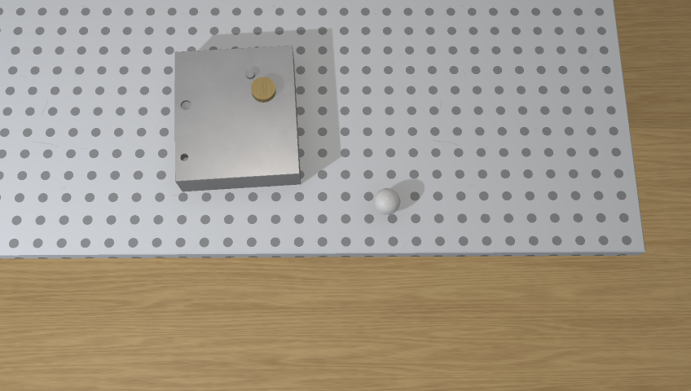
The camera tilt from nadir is 16°.
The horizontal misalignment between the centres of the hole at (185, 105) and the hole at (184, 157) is 8 centimeters.
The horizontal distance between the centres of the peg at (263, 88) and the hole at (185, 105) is 12 centimeters.
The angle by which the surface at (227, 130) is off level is 0°.
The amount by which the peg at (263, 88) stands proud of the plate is 1 centimeter.
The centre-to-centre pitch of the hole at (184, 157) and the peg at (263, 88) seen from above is 16 centimeters.
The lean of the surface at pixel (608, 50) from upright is 90°.
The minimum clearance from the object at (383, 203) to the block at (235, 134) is 11 centimeters.
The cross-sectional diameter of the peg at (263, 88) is 4 centimeters.
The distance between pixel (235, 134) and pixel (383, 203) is 24 centimeters.
